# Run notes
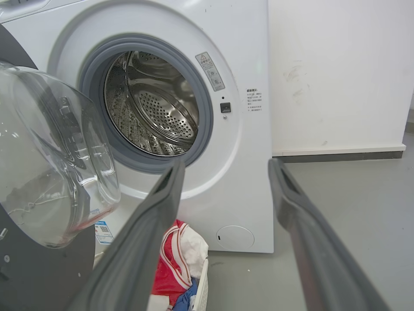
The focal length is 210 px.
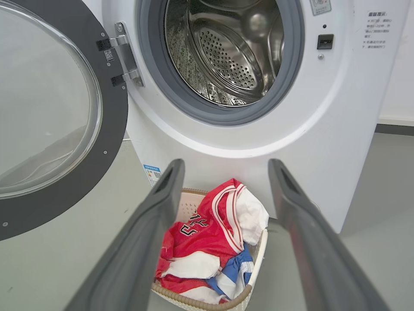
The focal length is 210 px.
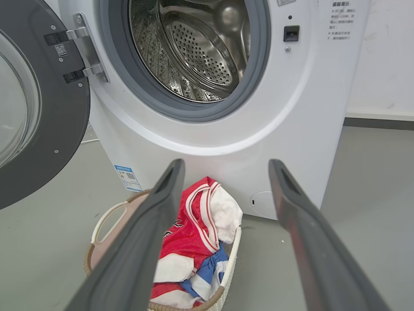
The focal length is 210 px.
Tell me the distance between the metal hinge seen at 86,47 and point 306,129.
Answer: 47.9 cm.
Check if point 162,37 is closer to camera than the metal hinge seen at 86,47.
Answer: No.
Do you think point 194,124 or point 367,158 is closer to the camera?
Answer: Point 194,124.
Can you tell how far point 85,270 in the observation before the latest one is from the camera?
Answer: 62.0 cm.
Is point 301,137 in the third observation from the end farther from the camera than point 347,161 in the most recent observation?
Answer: Yes.
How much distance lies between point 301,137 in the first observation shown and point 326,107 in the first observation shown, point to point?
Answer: 17.8 cm.
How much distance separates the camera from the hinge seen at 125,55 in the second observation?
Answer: 49.6 cm.
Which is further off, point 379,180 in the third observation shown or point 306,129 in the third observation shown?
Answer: Point 379,180 in the third observation shown.
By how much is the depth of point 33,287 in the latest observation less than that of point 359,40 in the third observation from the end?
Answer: 22.1 cm.
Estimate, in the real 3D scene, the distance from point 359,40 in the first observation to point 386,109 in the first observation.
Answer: 33.8 cm.
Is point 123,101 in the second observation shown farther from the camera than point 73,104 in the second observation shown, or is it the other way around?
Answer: Point 123,101 in the second observation shown.
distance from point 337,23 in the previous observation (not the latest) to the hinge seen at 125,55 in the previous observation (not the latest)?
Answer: 43.0 cm.
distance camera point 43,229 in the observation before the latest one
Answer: 77.9 cm.
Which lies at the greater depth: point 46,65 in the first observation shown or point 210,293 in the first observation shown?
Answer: Point 210,293 in the first observation shown.
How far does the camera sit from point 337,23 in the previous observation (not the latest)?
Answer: 29.4 cm.
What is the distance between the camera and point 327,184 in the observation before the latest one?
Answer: 45.1 cm.
